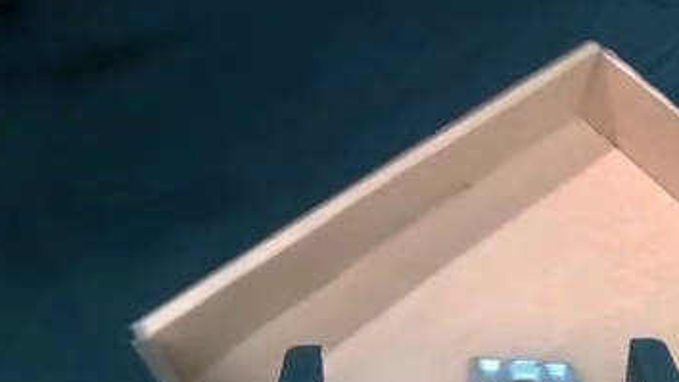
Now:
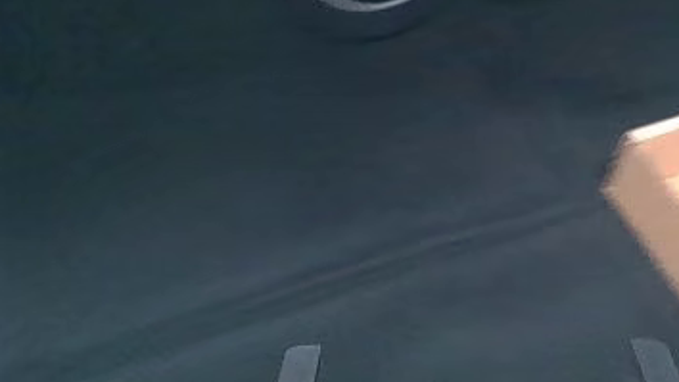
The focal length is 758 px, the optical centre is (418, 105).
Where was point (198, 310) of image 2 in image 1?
out of view
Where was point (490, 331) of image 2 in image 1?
out of view
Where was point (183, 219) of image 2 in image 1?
out of view
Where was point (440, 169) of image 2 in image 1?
out of view
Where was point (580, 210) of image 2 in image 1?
out of view
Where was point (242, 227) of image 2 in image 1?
out of view
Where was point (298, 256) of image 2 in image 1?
out of view
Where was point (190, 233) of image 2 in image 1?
out of view
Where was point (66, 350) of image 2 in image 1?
out of view
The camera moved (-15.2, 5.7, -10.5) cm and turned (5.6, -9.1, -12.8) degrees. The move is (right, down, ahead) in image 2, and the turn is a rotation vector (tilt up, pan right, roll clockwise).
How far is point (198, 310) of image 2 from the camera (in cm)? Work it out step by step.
Match in image 1: out of view, so can't triangulate
Estimated depth ≈ 29.0 cm
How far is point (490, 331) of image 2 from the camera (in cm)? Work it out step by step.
Match in image 1: out of view, so can't triangulate
Estimated depth ≈ 29.7 cm
